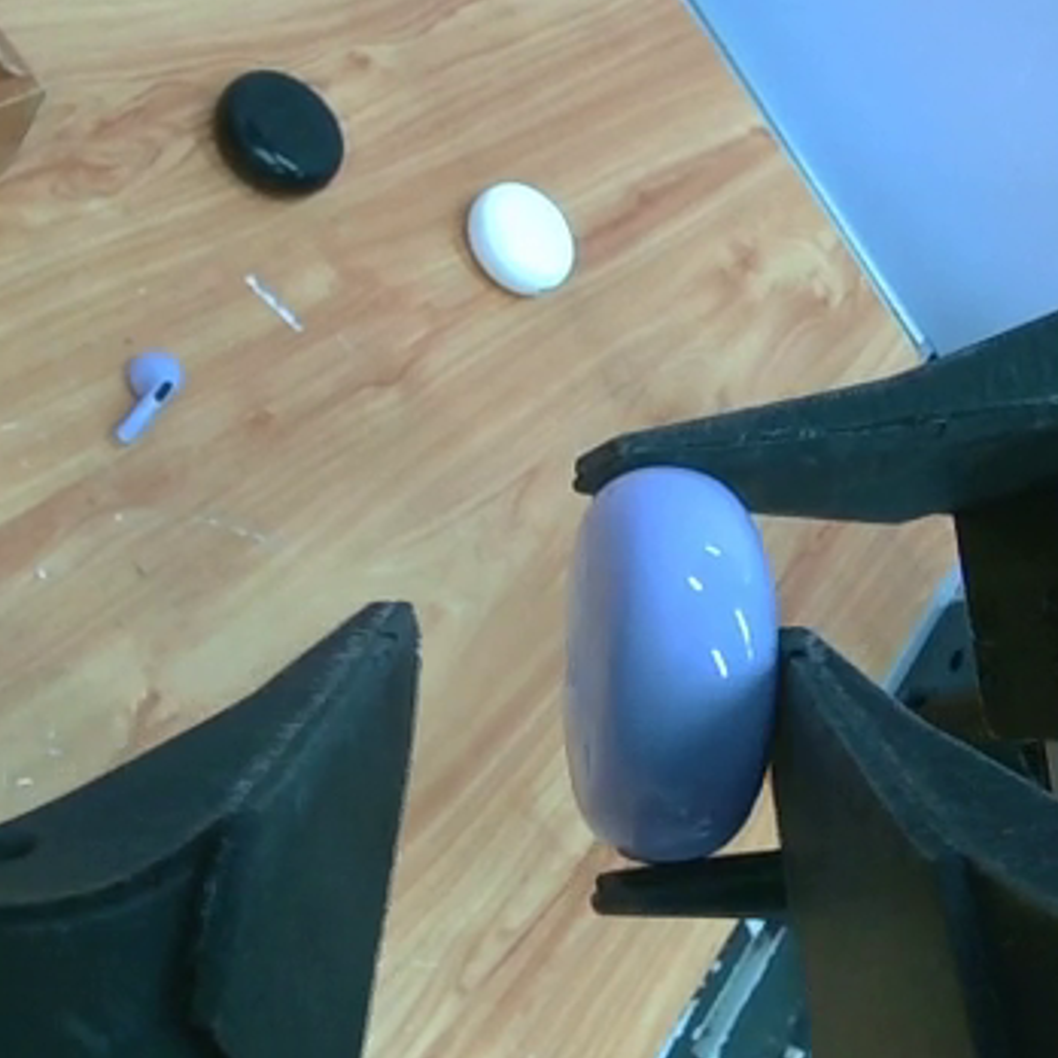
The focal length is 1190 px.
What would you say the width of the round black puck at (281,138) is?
4.7 centimetres

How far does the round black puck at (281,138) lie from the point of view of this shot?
43.0 centimetres

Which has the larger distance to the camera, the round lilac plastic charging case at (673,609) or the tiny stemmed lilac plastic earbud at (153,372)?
The tiny stemmed lilac plastic earbud

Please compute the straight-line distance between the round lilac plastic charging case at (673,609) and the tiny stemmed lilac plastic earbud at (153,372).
28.9 centimetres

